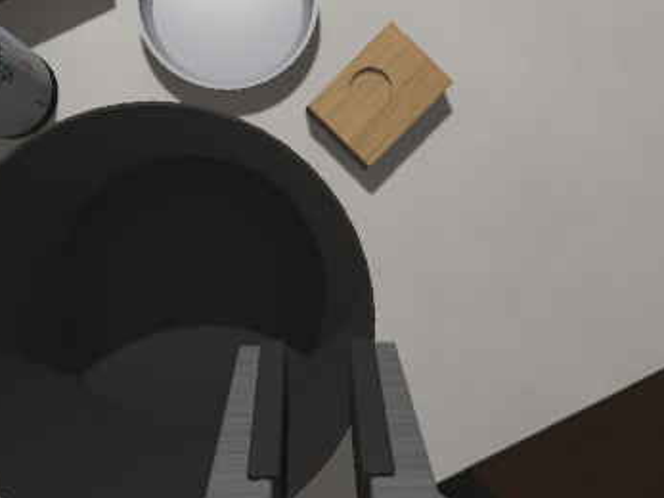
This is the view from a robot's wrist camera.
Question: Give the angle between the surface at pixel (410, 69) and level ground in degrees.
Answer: 0

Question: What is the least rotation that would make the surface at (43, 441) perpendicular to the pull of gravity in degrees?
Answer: 88

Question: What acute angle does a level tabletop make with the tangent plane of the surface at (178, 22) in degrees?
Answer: 0

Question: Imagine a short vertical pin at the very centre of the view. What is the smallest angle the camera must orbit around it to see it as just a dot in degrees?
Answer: 6

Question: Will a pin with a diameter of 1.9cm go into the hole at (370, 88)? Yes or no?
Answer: Yes.

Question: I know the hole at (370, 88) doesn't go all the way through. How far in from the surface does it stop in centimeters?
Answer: 0.4

